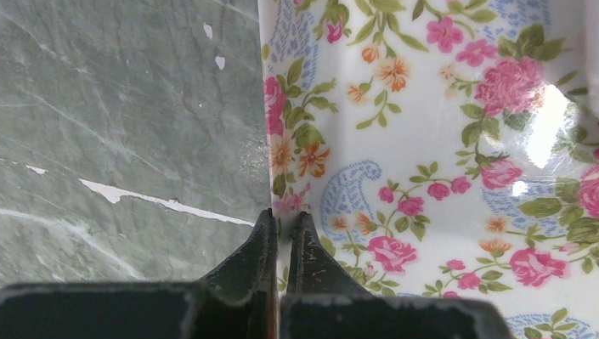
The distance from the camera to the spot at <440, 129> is 12 cm.
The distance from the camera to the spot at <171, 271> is 19 cm.
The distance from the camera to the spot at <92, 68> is 14 cm.
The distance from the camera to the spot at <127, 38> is 13 cm.
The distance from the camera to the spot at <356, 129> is 13 cm.
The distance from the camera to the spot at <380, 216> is 14 cm.
